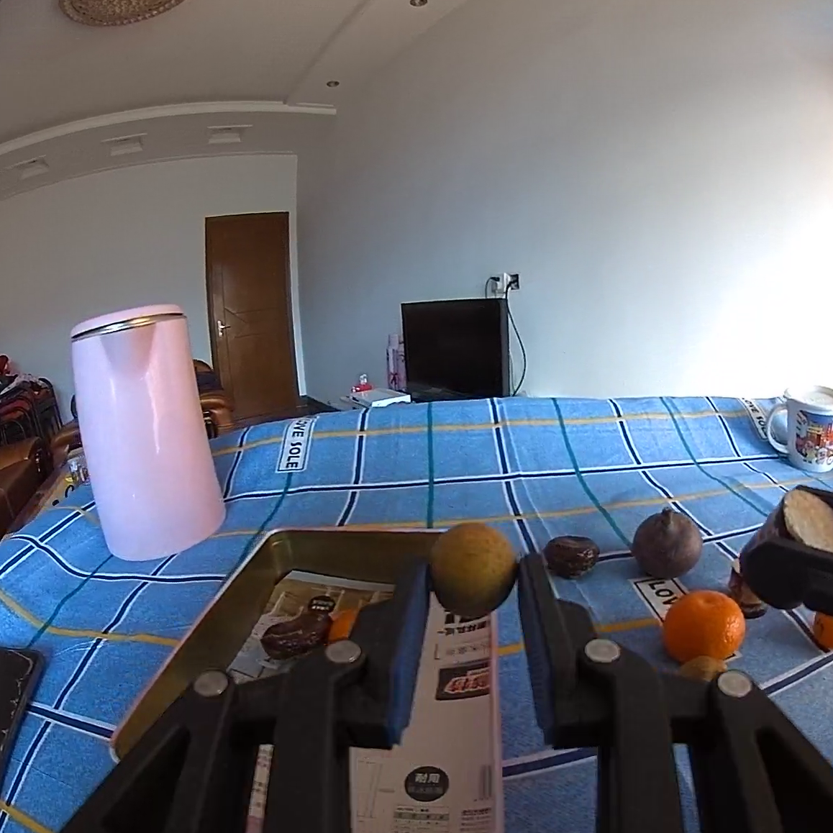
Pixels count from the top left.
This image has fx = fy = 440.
**Question:** When packing a bag, which of the small brown fruit @ (666, 544) or the round yellow-brown fruit @ (470, 557) is the less bulky item to fit in?
**Answer:** the round yellow-brown fruit

**Question:** Horizontally speaking, is the small brown fruit @ (666, 544) between the round yellow-brown fruit @ (470, 557) and the left edge of the image?
**Answer:** no

**Question:** Seen from the camera, in which direction would pushing the small brown fruit @ (666, 544) sideways never bring it nearer to the round yellow-brown fruit @ (470, 557): left or right?
**Answer:** right

**Question:** If told to leave out the narrower object, which of the small brown fruit @ (666, 544) or the round yellow-brown fruit @ (470, 557) would you keep?
**Answer:** the small brown fruit

**Question:** Compared with the small brown fruit @ (666, 544), does the round yellow-brown fruit @ (470, 557) need the focus ring turned more toward infinity?
**Answer:** no

